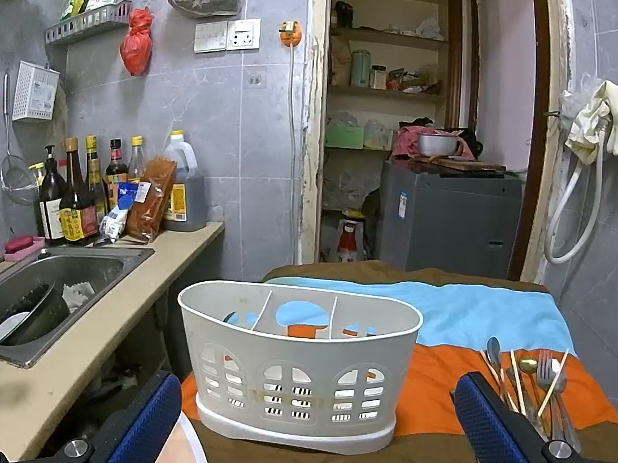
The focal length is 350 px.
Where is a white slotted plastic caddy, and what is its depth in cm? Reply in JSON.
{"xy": [299, 367], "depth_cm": 23.9}
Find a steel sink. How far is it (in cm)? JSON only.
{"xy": [108, 267], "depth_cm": 67.5}
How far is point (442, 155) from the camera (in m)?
1.371
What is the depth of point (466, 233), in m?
1.280
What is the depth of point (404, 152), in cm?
174.3
